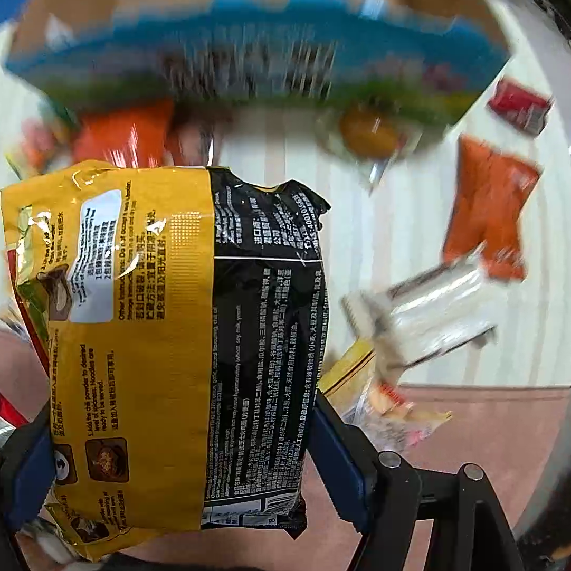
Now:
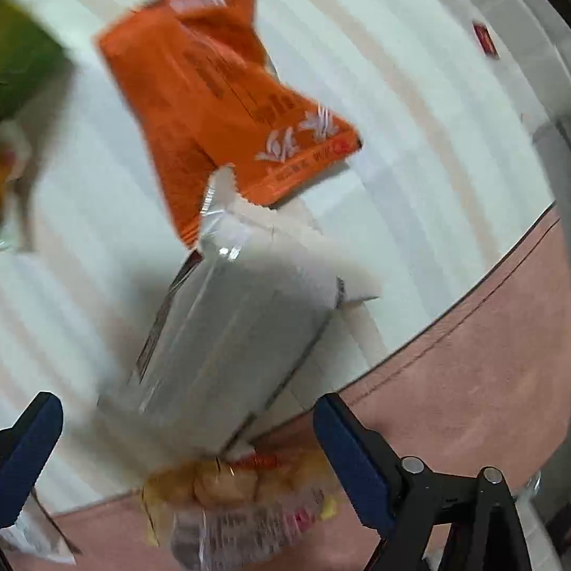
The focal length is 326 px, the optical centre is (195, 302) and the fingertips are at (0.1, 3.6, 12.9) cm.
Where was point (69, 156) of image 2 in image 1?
[421, 171]
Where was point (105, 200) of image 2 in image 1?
[424, 209]
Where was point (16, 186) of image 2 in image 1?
[394, 157]
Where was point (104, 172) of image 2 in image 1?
[431, 197]
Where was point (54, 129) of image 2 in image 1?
[420, 150]
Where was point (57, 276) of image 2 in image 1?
[373, 218]
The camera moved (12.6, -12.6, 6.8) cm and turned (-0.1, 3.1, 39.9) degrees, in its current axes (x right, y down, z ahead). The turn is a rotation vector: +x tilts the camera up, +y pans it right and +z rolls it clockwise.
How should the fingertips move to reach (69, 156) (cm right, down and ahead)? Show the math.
Match in image 1: (421, 171)
Lens distortion: too large to triangulate
Estimated depth: about 14.1 cm
Right of the camera: about -6.2 cm
Down from the camera: about -7.2 cm
Offset = (right, down, depth) - fingertips = (-6.2, -7.2, 14.1) - (0.1, 3.6, 12.9) = (-6.3, -10.8, 1.2) cm
If I closed now, would that point be between the fingertips? no
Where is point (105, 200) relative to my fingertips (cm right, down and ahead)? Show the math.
Match in image 1: (424, 209)
Lens distortion: too large to triangulate
Estimated depth: about 14.5 cm
Right of the camera: about -4.2 cm
Down from the camera: about -4.8 cm
Offset = (right, down, depth) - fingertips = (-4.2, -4.8, 14.5) - (0.1, 3.6, 12.9) = (-4.3, -8.4, 1.6) cm
If I closed now, would that point be between the fingertips? no
